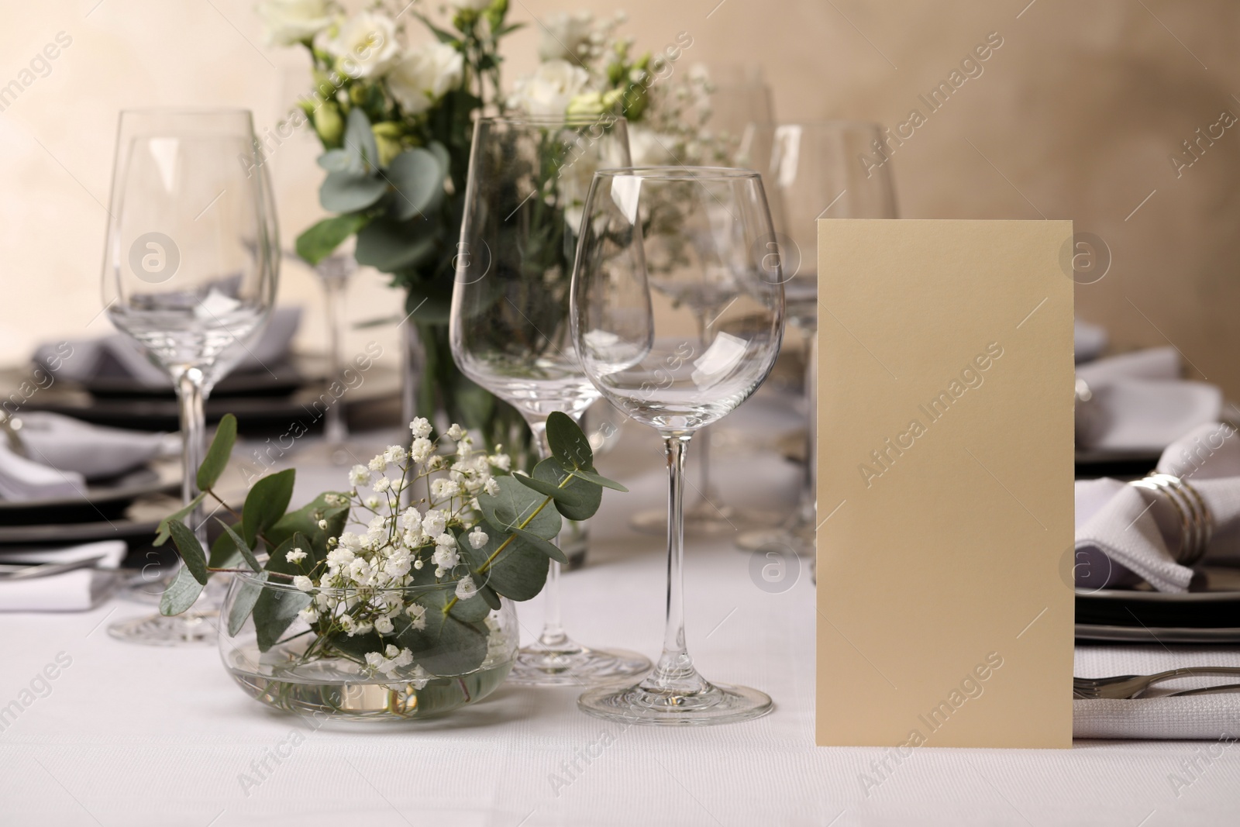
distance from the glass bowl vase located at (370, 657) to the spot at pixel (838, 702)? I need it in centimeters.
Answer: 17.1 cm
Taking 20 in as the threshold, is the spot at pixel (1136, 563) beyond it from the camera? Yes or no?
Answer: Yes
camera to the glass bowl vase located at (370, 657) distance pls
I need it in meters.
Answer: 0.709 m
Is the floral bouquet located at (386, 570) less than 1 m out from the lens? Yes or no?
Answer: Yes
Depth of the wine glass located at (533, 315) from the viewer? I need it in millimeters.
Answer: 827 mm
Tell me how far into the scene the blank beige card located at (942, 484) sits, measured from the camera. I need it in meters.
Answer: 0.724 m
